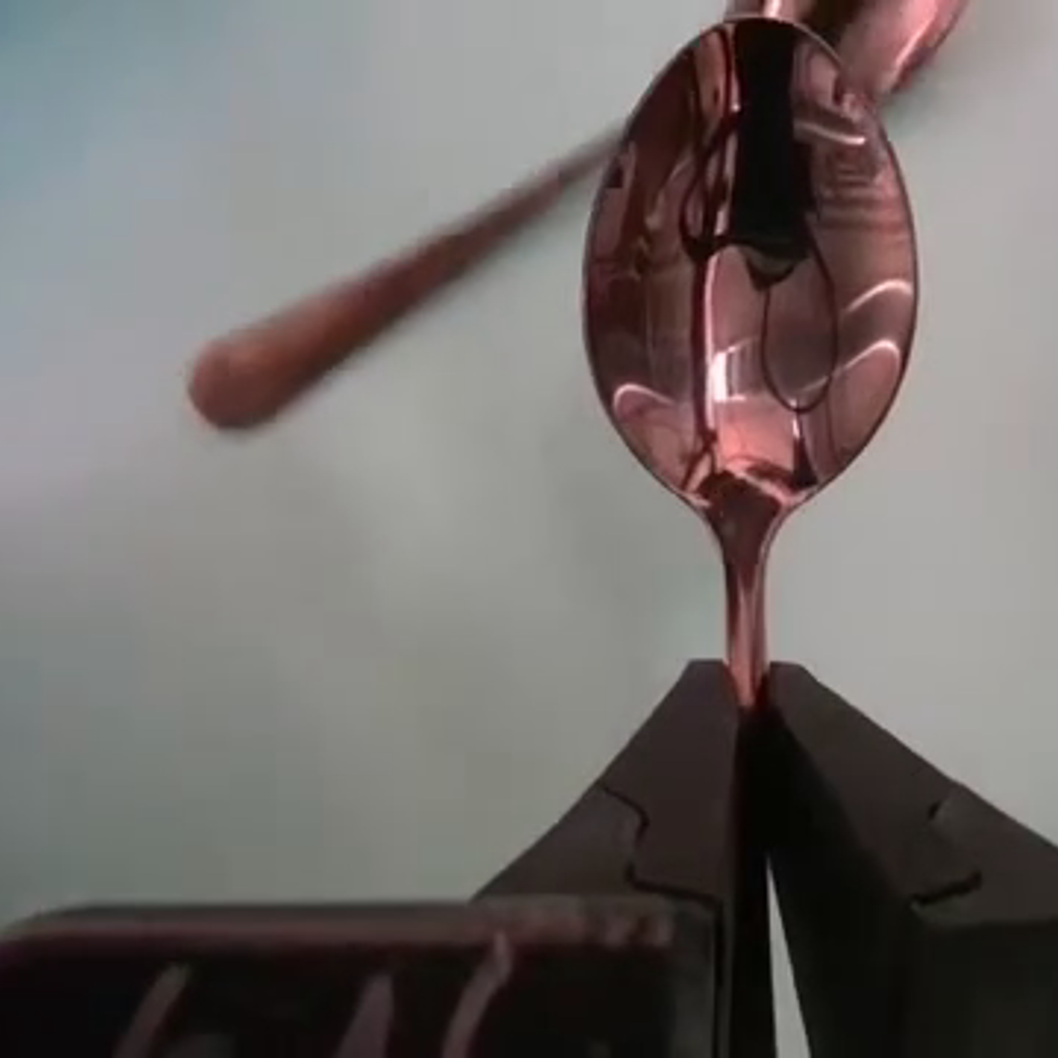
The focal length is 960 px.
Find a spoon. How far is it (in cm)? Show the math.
Position in the image: (747, 280)
Opposite edges: (592, 362), (906, 362)
Size in the image = 906 − 592 = 314 px
Physical size ≈ 3.4 cm
Distance from the camera = focal length × physical size ÷ size in the image = 960 × 3.4 ÷ 314 = 10.4 cm
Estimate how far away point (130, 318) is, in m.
0.18
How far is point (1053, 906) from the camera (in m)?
0.06
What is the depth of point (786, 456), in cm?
10.1
